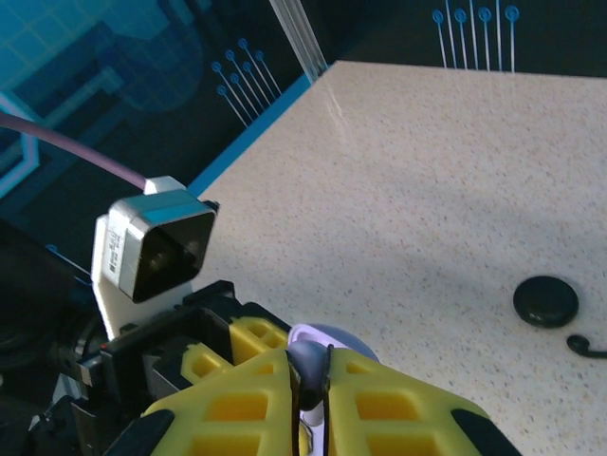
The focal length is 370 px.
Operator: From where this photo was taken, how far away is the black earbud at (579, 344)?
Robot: 29.8cm
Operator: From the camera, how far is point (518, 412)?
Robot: 29.6cm
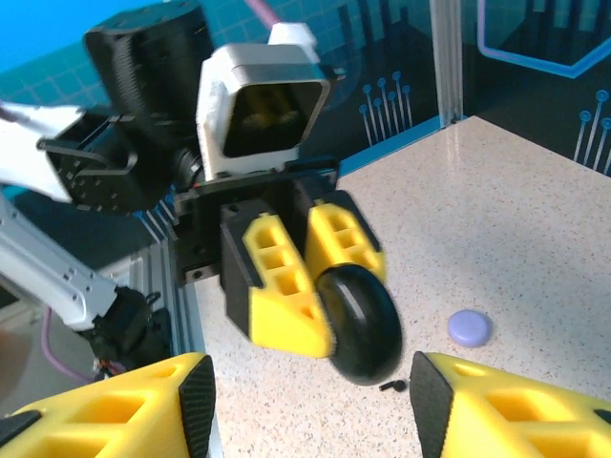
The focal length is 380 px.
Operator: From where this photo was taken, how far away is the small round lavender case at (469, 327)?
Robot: 46.3cm
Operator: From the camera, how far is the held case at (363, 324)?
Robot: 13.4cm
